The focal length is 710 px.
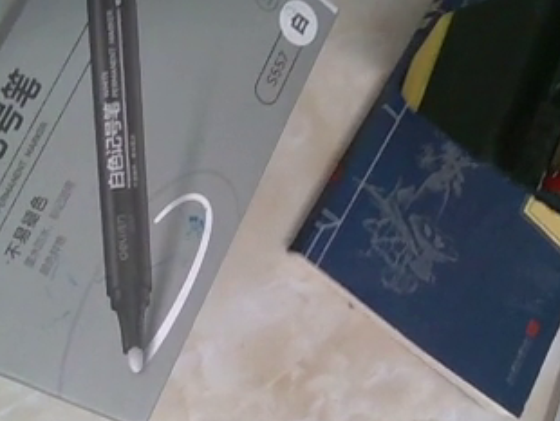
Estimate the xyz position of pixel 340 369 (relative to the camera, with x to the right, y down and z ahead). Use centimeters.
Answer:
(2.4, 6.3, 27.8)

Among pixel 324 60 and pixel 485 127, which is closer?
pixel 485 127

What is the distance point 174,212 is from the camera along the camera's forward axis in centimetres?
20.4

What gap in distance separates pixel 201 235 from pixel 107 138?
1.54 inches

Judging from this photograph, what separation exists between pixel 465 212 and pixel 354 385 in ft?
0.280

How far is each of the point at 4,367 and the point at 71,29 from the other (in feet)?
0.297

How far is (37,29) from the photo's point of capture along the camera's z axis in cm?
18.4

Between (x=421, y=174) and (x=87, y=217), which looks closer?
(x=87, y=217)

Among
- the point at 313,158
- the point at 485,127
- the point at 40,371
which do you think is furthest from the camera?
the point at 313,158

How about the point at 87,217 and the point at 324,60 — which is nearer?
the point at 87,217

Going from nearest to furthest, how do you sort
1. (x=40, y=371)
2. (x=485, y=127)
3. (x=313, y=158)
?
(x=40, y=371) → (x=485, y=127) → (x=313, y=158)

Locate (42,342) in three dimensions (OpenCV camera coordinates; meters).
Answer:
(-0.063, 0.035, 0.185)

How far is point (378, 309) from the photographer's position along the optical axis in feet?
0.920

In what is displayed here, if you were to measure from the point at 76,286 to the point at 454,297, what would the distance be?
0.168 metres

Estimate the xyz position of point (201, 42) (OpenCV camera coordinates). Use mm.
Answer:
(-23, -48, 209)

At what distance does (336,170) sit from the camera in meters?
0.276

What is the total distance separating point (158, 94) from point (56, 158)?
3.4cm

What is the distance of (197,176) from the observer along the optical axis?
0.682 feet

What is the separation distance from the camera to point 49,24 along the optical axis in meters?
0.186

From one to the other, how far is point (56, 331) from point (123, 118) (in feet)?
0.199

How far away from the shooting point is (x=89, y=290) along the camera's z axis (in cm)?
19.1

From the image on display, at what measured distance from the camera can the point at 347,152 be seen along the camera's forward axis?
0.911 ft

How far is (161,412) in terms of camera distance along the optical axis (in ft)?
0.782
